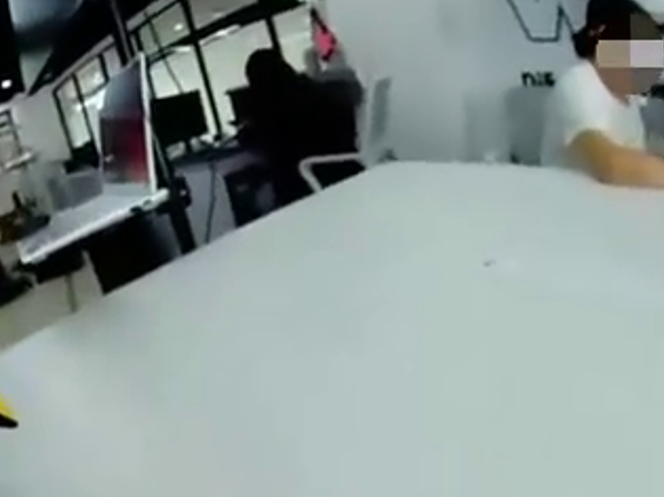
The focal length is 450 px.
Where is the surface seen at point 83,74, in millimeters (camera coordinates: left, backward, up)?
(2811, -4433, 2190)

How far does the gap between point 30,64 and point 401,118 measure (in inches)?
79.05

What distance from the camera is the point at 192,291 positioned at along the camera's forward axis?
0.575 meters

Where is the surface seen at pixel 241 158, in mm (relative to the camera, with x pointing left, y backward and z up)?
(431, -2130, 445)

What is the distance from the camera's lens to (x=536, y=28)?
6.465ft

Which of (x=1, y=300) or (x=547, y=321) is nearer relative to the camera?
(x=547, y=321)

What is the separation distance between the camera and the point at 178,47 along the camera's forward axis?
370.9 centimetres

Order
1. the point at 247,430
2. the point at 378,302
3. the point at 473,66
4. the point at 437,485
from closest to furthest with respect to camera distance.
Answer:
the point at 437,485
the point at 247,430
the point at 378,302
the point at 473,66

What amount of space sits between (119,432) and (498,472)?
293 millimetres

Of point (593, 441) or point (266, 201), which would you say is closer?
point (593, 441)

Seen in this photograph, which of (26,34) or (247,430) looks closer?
(247,430)

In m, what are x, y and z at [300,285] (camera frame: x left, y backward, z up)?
(0.039, -0.546, -0.045)

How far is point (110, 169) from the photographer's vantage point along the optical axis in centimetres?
83.1

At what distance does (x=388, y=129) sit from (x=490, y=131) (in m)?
0.615

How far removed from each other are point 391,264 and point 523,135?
199.3 centimetres

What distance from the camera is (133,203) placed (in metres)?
0.667

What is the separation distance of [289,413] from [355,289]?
0.215m

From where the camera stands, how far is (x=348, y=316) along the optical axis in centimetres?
45.5

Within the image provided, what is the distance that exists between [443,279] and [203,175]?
183.0cm

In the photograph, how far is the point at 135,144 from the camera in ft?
2.284

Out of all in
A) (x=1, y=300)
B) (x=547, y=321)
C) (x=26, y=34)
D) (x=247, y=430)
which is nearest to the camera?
(x=247, y=430)

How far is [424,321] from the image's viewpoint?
426mm

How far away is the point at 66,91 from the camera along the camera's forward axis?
4591 millimetres
